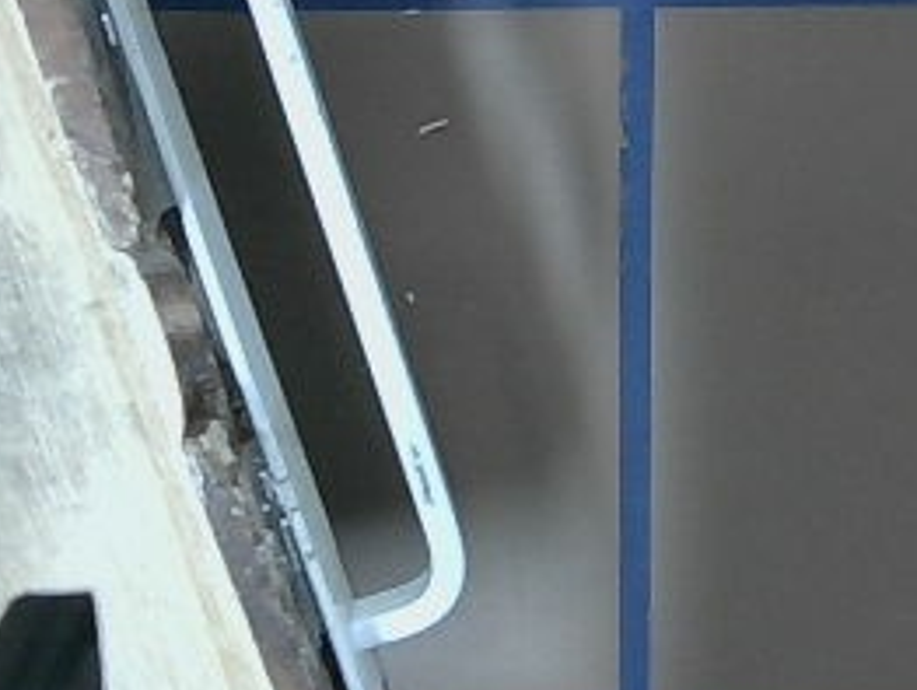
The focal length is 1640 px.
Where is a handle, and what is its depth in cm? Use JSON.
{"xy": [365, 621], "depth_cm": 36.3}
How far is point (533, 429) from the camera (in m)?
0.506
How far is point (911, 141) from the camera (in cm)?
47.7
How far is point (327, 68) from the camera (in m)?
0.483
